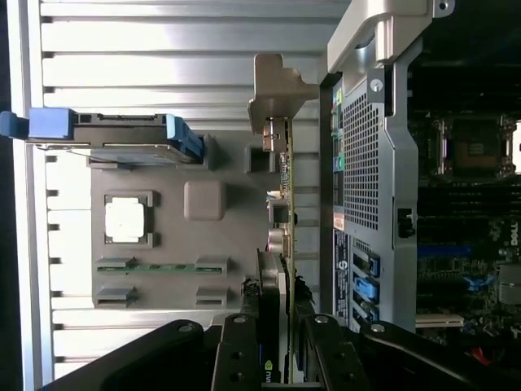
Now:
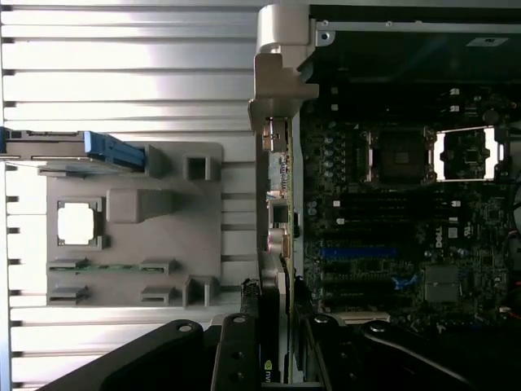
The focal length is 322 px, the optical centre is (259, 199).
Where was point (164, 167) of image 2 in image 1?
[217, 159]
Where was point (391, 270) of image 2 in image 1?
[462, 270]
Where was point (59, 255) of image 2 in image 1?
[106, 254]
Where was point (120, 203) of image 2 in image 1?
[201, 197]
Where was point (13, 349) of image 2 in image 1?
[55, 353]
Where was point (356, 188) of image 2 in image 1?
[427, 182]
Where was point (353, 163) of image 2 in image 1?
[425, 154]
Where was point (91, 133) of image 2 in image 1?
[174, 117]
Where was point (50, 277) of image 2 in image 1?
[96, 277]
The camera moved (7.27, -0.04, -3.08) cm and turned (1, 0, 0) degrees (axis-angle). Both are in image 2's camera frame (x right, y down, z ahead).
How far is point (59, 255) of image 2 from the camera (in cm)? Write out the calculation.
In image 1: (106, 254)
Lens distortion: small
Without the rotation = (106, 254) rotated by (-1, 0, 0) degrees = (106, 260)
Disparity in x = 106 - 59 = 47 px
Pixels from centre = 106 - 259 = -153 px
Depth = (focal length × move right - pixels from centre × move ahead) / disparity = (322 × 7.27 - (-153) × (-3.08)) / 47 = (2340.94 - 471.24) / 47 = 1869.7 / 47 = 39.8 cm
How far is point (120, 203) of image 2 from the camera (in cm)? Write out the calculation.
In image 1: (201, 197)
Lens distortion: small
Without the rotation = (201, 197) rotated by (-1, 0, 0) degrees = (201, 203)
Disparity in x = 201 - 120 = 81 px
Pixels from centre = 201 - 259 = -58 px
Depth = (focal length × move right - pixels from centre × move ahead) / disparity = (322 × 7.27 - (-58) × (-3.08)) / 81 = (2340.94 - 178.64) / 81 = 2162.3 / 81 = 26.7 cm
